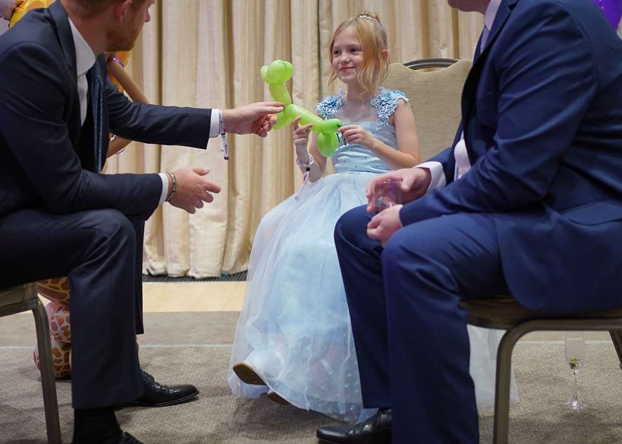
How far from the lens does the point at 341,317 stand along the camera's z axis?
96.8 inches

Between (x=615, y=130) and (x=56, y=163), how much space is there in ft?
4.02

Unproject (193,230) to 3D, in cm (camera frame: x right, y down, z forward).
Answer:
(-65, 5, 475)

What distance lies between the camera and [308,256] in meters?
2.56

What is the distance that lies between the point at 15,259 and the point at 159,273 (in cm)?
289

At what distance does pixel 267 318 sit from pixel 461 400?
3.04ft

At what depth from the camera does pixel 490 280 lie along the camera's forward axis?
5.90ft

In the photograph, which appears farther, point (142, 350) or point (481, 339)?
point (142, 350)

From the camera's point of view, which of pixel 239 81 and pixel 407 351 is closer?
pixel 407 351

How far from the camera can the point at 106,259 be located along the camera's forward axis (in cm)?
198

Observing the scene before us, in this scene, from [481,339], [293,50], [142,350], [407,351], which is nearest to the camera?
[407,351]

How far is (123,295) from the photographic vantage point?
2.00 metres

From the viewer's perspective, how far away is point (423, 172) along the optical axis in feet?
7.03

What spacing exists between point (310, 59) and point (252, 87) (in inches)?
13.9

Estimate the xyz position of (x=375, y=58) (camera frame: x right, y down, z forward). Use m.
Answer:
(0.22, -0.55, 2.94)

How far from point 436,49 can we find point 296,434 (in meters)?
2.76

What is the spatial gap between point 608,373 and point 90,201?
1.79 metres

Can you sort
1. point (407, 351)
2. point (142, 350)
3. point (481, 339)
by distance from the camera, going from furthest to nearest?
point (142, 350), point (481, 339), point (407, 351)

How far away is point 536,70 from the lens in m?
1.77

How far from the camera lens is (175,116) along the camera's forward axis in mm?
2651

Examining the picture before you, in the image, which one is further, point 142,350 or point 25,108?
point 142,350

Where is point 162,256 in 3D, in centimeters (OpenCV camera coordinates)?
(-85, 20, 495)

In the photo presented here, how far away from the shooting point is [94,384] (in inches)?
77.0
